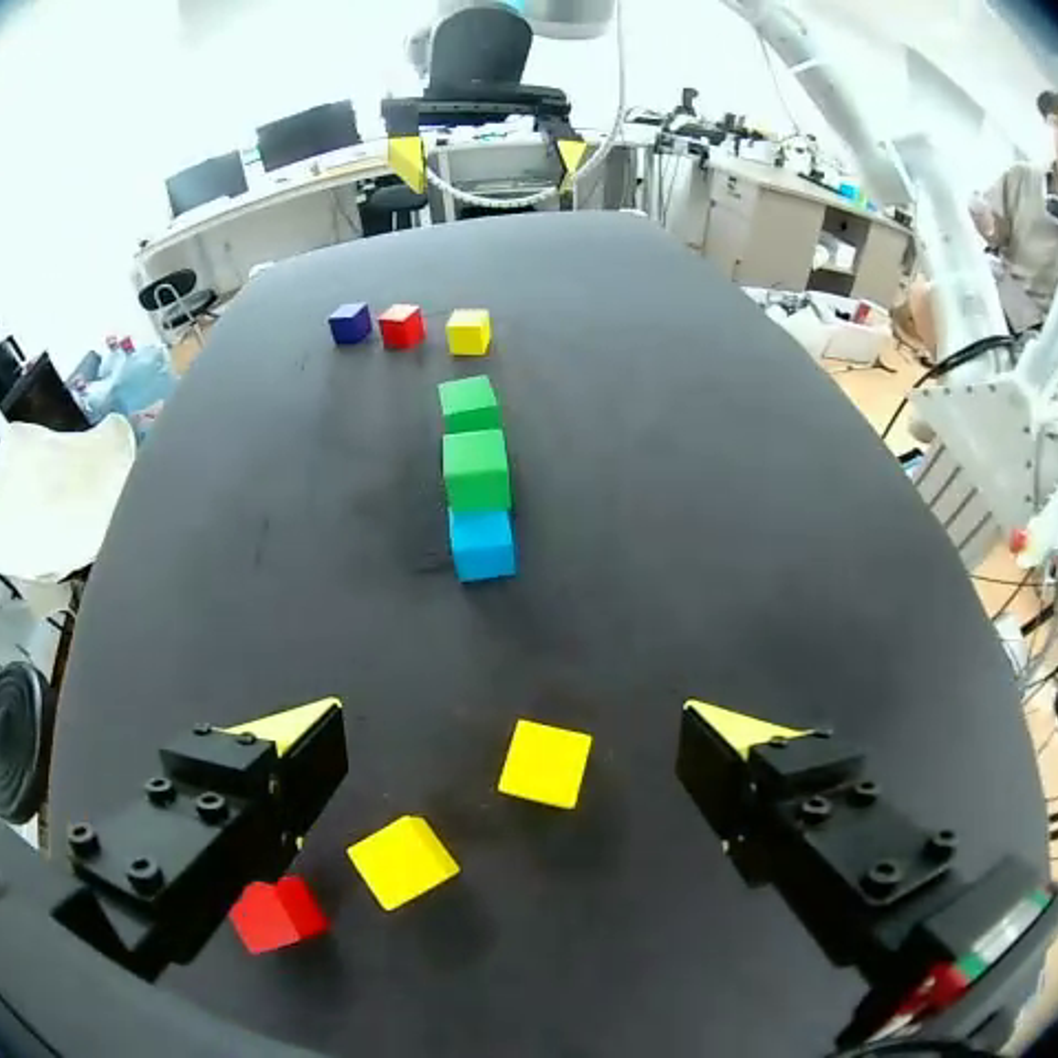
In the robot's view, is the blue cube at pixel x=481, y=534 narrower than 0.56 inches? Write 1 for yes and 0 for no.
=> 0
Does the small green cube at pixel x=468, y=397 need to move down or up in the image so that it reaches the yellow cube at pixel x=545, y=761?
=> down
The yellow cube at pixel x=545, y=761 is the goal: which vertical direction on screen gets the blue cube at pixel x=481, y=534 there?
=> down
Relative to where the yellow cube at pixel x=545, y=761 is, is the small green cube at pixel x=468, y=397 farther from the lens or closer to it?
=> farther
